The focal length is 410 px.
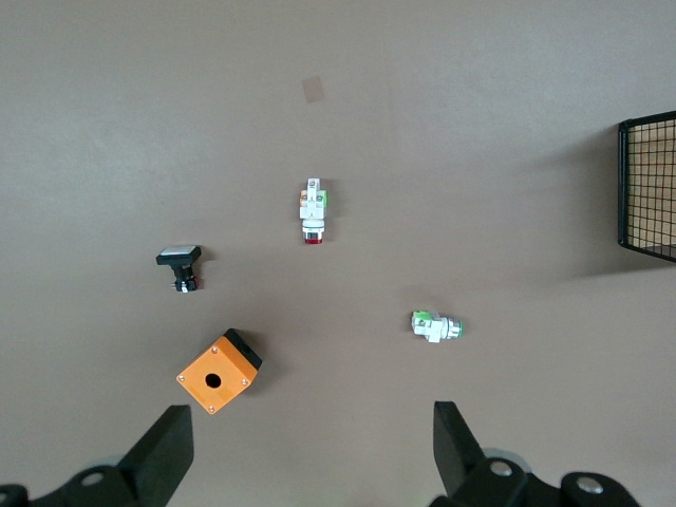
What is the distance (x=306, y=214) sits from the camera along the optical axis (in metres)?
0.515

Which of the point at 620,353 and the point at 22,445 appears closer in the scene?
the point at 620,353

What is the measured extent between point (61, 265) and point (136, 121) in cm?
23.8

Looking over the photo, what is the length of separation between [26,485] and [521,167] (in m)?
0.905

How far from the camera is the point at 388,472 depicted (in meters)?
0.625

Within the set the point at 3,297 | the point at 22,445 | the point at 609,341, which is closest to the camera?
the point at 609,341

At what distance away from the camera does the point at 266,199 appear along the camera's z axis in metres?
0.548

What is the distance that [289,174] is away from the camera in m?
0.540

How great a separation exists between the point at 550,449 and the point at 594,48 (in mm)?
546

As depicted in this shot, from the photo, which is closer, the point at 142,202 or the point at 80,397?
the point at 142,202

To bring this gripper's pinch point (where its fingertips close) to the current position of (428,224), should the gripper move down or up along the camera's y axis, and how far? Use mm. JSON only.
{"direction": "up", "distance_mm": 107}

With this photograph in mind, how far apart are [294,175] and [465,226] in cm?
23.5

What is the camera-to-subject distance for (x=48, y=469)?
663mm

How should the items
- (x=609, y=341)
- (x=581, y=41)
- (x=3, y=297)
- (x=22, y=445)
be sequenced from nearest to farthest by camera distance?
(x=581, y=41)
(x=609, y=341)
(x=3, y=297)
(x=22, y=445)

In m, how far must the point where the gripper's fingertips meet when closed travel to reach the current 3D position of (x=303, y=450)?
0.520

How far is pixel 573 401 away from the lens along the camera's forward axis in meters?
0.581

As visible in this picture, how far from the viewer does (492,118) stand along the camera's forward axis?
50.8 centimetres

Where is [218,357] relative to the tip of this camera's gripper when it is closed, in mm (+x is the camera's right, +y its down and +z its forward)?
(-151, 68, 371)

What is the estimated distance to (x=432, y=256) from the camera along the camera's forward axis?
0.550 meters

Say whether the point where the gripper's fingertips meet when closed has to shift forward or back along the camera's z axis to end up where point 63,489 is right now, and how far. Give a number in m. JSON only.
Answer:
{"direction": "back", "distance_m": 0.064}

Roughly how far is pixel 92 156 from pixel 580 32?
25.14 inches

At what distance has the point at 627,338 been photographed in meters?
0.556

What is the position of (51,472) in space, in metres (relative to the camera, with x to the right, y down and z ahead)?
(-0.474, 0.351, 0.664)

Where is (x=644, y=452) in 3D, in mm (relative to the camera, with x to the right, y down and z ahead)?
(441, 283, 590)

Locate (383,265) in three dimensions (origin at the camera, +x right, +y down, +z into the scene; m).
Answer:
(0.058, 0.010, 0.557)

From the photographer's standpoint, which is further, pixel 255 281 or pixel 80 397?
pixel 80 397

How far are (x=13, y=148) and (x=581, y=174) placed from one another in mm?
755
